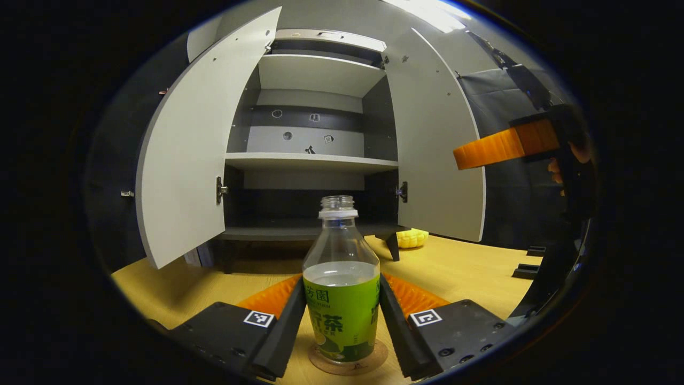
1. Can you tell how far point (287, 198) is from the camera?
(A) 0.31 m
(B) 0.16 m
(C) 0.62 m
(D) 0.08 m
C
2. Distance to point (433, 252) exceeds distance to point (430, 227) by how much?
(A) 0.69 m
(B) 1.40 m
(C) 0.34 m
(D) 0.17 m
D
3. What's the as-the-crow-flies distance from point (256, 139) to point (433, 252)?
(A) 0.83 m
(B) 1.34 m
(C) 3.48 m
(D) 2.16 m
A
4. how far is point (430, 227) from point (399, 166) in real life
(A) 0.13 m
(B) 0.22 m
B
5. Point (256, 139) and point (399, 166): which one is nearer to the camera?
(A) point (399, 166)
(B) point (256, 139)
A
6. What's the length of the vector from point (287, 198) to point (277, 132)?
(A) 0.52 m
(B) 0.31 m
B
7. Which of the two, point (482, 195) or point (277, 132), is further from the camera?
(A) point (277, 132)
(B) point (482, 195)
A
